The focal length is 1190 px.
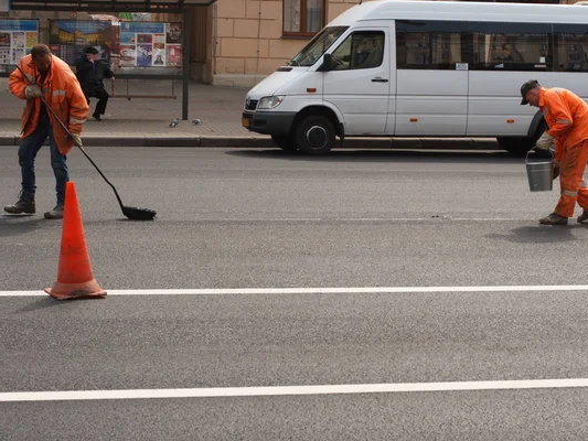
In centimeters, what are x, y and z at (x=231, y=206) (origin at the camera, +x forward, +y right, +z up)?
(1194, -63, 14)

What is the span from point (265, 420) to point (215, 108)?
2103 centimetres

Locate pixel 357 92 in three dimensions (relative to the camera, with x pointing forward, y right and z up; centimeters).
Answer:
(1822, 98, 197)

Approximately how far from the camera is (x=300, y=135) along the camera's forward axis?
18.0 metres

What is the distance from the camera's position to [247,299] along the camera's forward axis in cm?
756

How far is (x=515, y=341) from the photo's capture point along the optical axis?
660 cm

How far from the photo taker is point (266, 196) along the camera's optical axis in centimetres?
1281

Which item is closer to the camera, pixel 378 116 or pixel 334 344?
pixel 334 344

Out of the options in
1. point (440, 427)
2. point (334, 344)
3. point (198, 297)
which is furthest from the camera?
point (198, 297)

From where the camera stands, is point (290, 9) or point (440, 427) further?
point (290, 9)

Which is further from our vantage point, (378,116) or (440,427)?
(378,116)

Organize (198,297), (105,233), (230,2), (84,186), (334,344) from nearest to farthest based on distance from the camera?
(334,344) < (198,297) < (105,233) < (84,186) < (230,2)

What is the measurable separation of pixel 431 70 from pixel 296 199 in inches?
258

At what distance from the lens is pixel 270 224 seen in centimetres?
1085

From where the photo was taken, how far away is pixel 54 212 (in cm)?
1085

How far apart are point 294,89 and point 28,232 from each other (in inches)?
332

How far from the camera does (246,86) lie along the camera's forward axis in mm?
31877

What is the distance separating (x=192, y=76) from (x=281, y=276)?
2731 centimetres

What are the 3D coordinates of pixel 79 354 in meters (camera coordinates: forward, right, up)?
(6.14, -1.11, -0.69)

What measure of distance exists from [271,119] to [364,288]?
33.5 ft

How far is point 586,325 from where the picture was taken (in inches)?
275

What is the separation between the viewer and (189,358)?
6.09 meters

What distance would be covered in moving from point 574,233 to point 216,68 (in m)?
22.2
